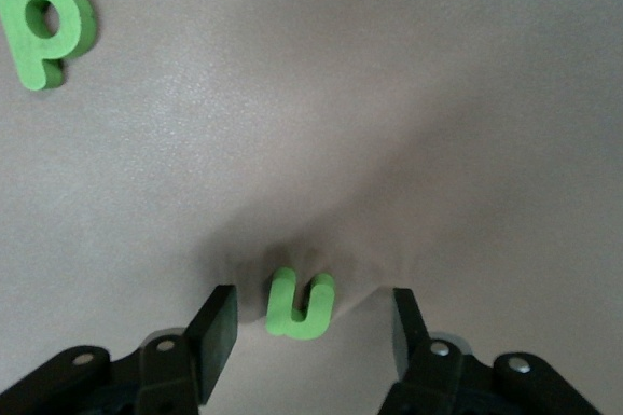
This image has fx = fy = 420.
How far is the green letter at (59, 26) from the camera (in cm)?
12.6
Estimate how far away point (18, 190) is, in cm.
14.7
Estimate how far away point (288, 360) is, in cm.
16.6
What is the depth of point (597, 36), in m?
0.139
